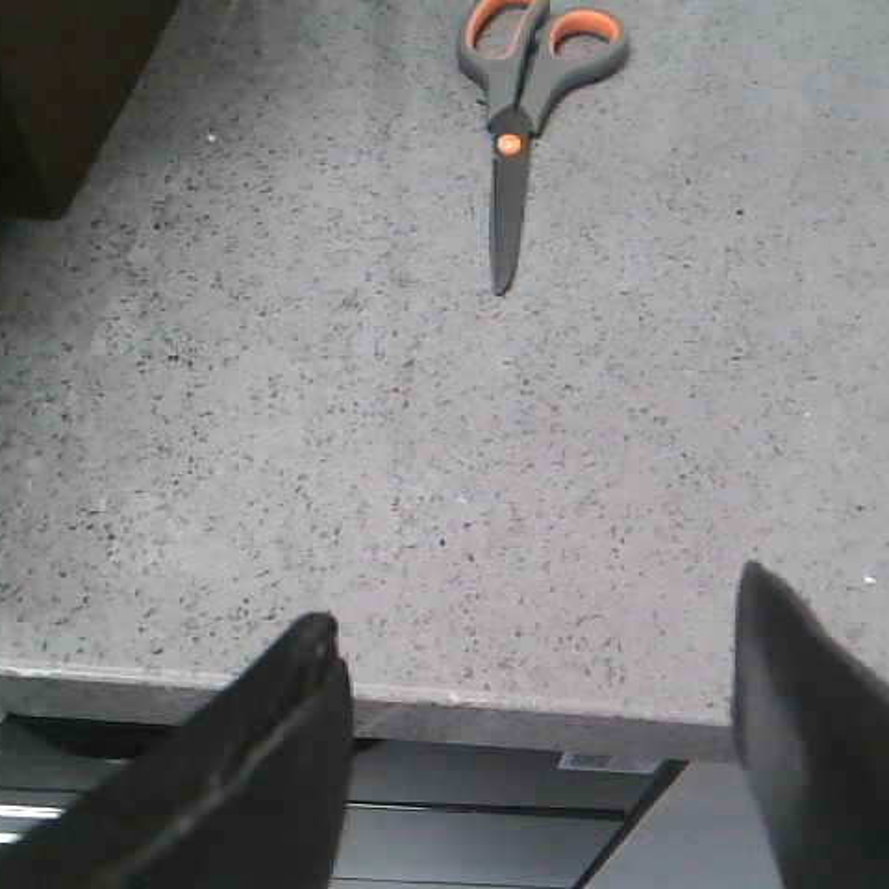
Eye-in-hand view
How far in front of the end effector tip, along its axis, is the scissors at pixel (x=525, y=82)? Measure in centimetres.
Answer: About 34.8 centimetres
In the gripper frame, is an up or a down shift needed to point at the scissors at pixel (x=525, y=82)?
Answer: Up
